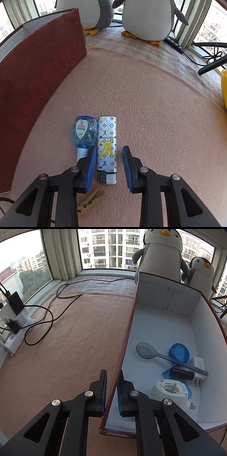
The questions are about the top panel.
In camera coordinates, the surface at 190,86 has a depth of 17.1 cm.
The camera is separated from the white patterned lighter seen at 106,144 by 11.5 cm.
The distance from the camera to the wooden clothespin seen at 91,200 comes out to 9.1 cm.
From the look of it, the surface at 156,93 is 15.9 cm from the camera.
In the comparison between the surface at 113,47 and the small blue dropper bottle seen at 83,132, the closer to the camera is the small blue dropper bottle seen at 83,132.
The surface at 54,102 appears at a camera distance of 14.6 cm.
